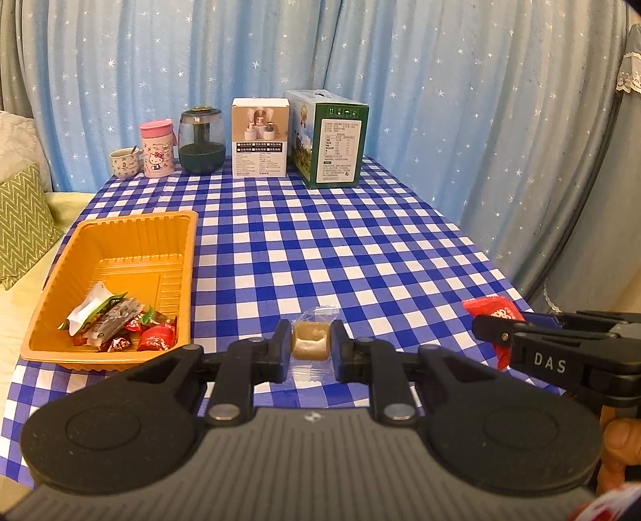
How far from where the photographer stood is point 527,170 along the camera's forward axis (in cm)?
90.7

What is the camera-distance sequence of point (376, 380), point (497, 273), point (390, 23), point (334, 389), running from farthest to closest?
point (390, 23), point (497, 273), point (334, 389), point (376, 380)

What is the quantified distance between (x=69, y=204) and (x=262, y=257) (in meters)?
1.051

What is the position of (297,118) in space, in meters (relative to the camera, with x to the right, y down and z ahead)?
(-0.036, -0.327, 0.678)

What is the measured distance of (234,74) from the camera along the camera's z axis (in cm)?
82.0

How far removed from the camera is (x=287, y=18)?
63.7 centimetres

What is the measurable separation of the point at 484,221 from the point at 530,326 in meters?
1.127

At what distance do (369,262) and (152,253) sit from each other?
0.355m

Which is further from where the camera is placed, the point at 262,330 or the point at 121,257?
the point at 121,257

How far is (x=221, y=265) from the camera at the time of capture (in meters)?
0.443

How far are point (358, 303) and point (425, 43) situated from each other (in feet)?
2.789

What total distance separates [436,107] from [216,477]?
1.065 metres

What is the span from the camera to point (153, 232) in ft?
1.389

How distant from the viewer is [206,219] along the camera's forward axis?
0.535m

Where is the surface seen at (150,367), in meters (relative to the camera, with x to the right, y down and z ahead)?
(-0.048, 0.034, 0.075)

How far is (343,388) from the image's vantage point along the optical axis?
29.9 centimetres

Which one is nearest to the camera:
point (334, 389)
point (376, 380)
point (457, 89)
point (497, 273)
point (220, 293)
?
point (376, 380)

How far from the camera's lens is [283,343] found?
0.108 meters

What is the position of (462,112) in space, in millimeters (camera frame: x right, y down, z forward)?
(524, -493, 866)

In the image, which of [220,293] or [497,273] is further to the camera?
[497,273]

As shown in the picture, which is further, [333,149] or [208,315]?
[333,149]

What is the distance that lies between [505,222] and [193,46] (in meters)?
1.332

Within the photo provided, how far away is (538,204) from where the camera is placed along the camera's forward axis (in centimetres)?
96.1
